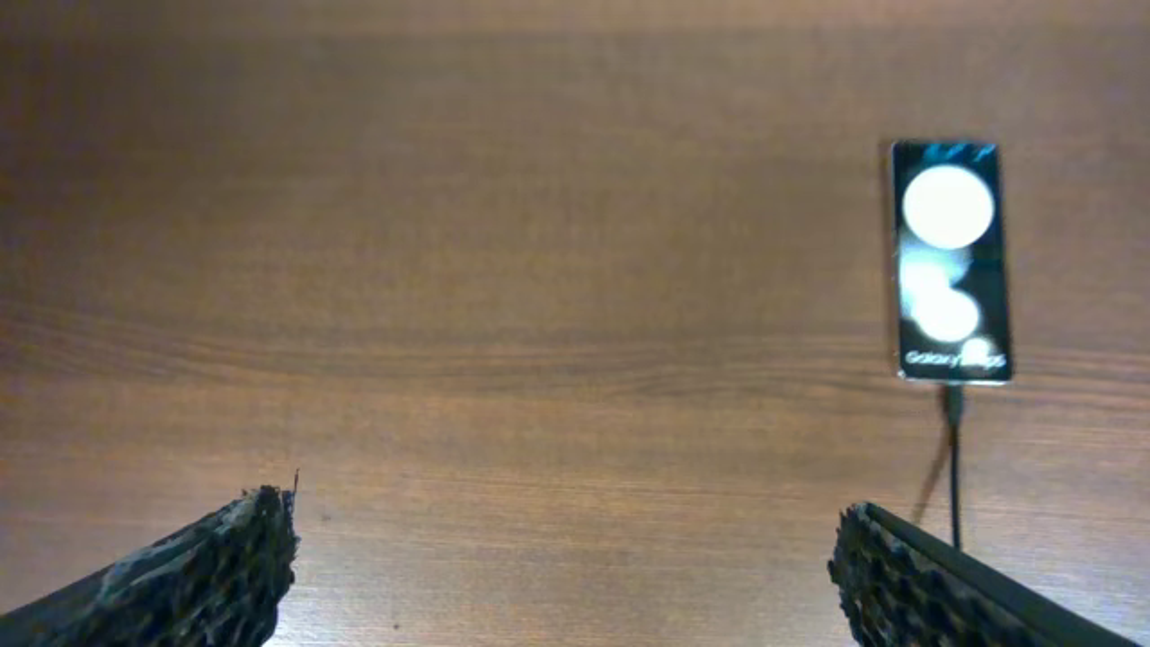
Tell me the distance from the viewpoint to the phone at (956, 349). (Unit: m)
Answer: 0.38 meters.
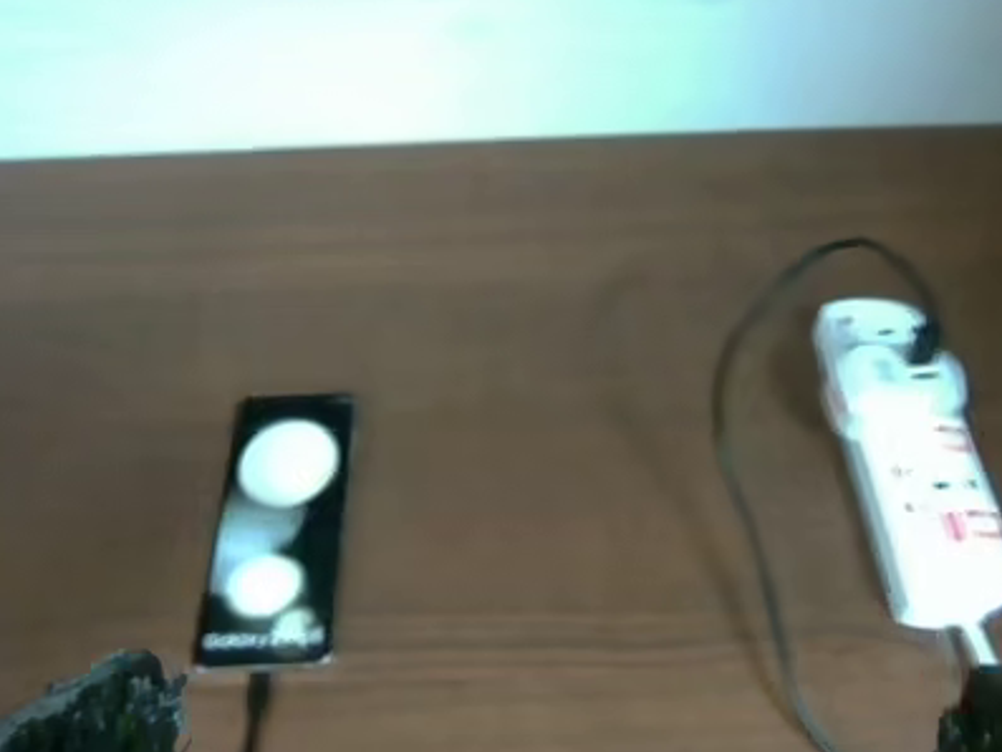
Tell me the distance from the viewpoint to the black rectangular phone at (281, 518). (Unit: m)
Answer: 0.45 meters.
